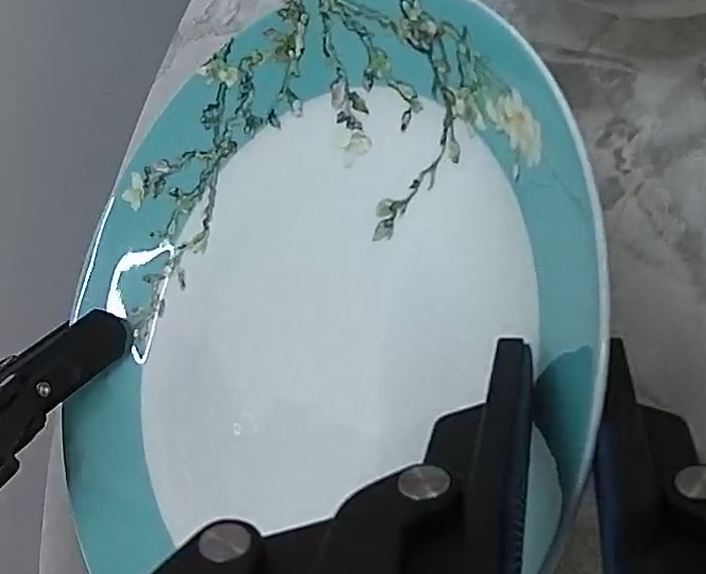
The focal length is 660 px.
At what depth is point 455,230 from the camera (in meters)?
0.158

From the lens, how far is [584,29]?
18.3 centimetres

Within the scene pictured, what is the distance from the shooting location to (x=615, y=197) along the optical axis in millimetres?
167

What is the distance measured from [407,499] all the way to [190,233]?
0.567 ft

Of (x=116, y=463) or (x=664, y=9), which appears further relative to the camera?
(x=116, y=463)

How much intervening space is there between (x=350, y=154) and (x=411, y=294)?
49 mm

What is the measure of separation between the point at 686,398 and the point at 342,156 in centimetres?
11.8

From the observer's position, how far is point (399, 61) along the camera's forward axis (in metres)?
0.171

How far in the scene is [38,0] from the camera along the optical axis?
0.678 meters

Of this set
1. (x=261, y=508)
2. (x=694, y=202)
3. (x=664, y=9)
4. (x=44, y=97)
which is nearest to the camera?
(x=664, y=9)

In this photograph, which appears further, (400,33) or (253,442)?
(253,442)

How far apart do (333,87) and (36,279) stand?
726 mm

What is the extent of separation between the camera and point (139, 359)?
0.776 ft

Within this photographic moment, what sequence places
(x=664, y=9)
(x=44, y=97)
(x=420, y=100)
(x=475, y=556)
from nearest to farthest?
1. (x=475, y=556)
2. (x=664, y=9)
3. (x=420, y=100)
4. (x=44, y=97)

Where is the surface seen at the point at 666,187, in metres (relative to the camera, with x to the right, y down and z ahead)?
(0.083, -0.026, 0.157)

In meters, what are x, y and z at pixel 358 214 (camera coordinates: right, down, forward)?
(0.001, -0.020, 0.184)

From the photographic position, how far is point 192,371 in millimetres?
226

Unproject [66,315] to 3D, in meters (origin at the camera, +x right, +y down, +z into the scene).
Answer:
(-0.398, 0.049, 0.833)

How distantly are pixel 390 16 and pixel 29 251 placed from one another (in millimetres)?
749

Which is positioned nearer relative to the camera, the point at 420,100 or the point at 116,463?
the point at 420,100

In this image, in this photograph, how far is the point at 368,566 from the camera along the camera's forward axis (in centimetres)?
7.1

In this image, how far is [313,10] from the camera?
183mm

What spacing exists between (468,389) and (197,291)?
4.65 inches
